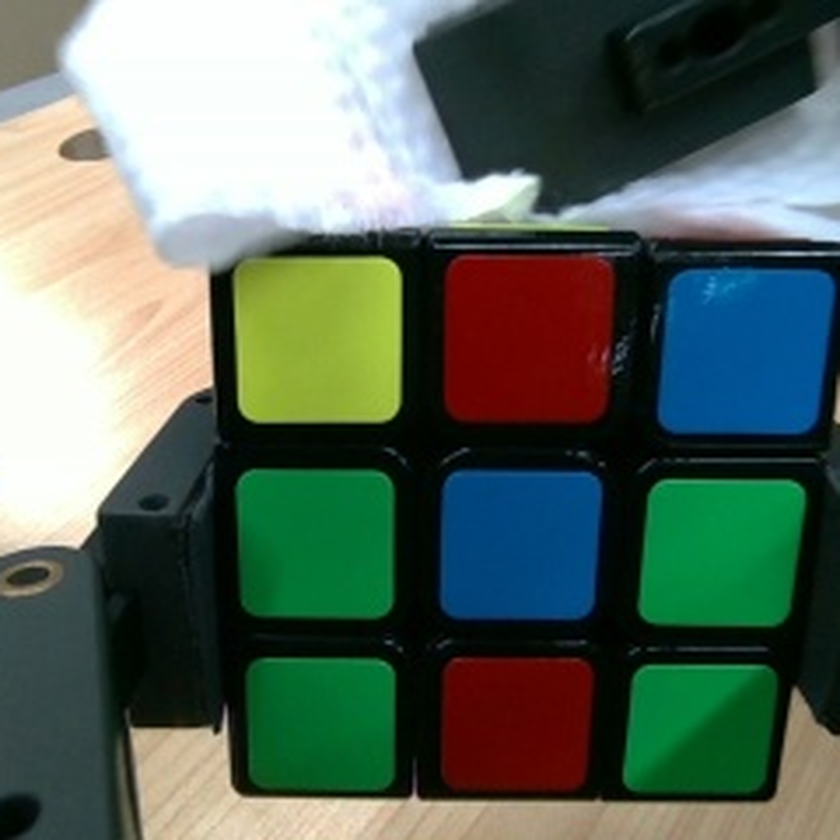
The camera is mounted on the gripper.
Q1. To pick up the colour puzzle cube near column 526, row 516, how wide is it across, in centimeters?
A1. 6.1 centimetres

Q2. Find the distance between the wipe near column 264, row 120 and the colour puzzle cube near column 526, row 516. In centimeters, please.
A2. 5.4 centimetres

